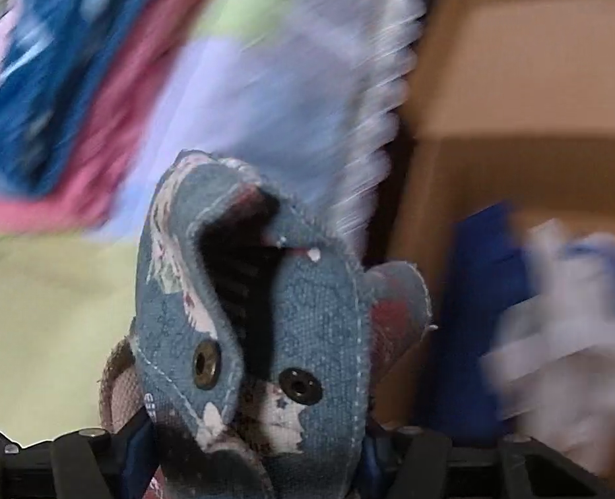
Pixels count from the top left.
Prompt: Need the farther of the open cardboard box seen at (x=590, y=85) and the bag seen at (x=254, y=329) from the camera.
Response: The open cardboard box.

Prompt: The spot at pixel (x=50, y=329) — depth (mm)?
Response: About 408 millimetres.

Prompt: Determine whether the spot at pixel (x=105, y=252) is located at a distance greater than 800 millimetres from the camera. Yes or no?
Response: No.

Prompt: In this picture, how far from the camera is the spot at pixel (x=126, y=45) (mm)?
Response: About 401 millimetres.

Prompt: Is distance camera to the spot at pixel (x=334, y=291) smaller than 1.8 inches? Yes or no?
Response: No.

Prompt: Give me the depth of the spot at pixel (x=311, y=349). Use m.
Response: About 0.094 metres.

